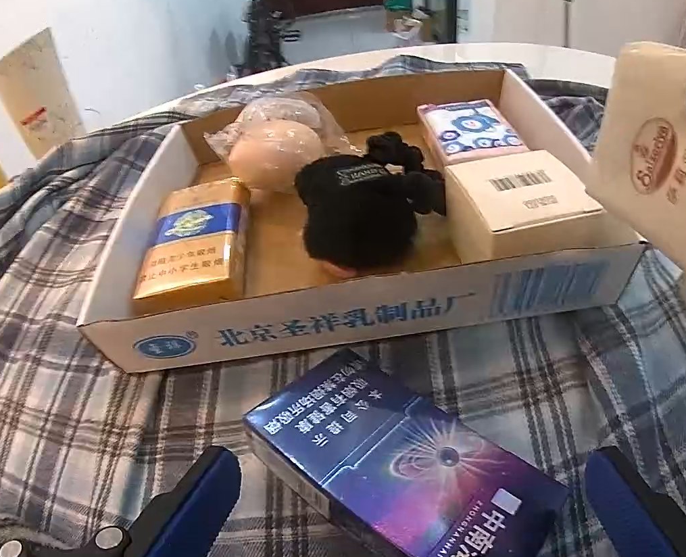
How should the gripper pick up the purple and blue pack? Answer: Grip it gently across its narrower sides, so the thin card doesn't get crushed.
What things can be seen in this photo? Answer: A shallow cardboard tray holding several small packs, a black fabric item and something round in clear plastic sits on plaid cloth, with a purple-blue pack in front and a pale item at the right.
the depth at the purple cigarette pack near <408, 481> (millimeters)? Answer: 110 millimetres
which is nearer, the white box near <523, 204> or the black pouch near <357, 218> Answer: the white box
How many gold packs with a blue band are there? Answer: Just one
